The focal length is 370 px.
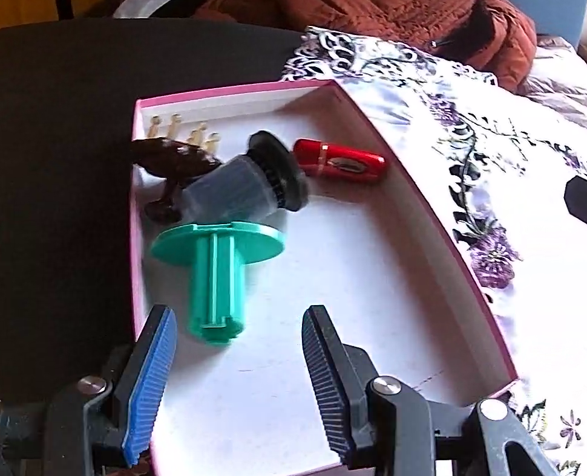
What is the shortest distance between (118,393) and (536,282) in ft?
0.98

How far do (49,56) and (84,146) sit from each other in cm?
25.0

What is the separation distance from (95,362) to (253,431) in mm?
97

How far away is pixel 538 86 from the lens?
0.61 metres

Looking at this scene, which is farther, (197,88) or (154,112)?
(197,88)

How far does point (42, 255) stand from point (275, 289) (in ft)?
0.54

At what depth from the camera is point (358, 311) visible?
0.22m

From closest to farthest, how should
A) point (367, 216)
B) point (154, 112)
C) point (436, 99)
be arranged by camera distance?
point (367, 216) < point (154, 112) < point (436, 99)

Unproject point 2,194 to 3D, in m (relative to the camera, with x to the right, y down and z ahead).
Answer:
(-0.244, -0.034, 0.243)

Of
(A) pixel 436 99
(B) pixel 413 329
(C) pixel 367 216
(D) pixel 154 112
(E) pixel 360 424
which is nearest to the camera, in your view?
(E) pixel 360 424

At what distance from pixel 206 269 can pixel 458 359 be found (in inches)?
6.29

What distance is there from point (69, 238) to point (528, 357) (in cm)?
33.5

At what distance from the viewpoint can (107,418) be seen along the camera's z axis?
0.07 metres

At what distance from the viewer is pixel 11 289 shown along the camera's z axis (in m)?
0.20

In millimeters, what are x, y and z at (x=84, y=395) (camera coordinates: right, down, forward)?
(-45, 36, 68)

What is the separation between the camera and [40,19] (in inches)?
30.14

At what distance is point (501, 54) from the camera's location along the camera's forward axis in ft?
1.99

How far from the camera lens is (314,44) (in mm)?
426

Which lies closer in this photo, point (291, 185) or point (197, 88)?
point (291, 185)

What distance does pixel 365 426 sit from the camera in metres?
0.07

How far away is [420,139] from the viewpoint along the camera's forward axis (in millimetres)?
337

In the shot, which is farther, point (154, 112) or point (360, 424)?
point (154, 112)

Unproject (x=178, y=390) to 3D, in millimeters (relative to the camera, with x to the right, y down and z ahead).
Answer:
(-58, 81, 176)
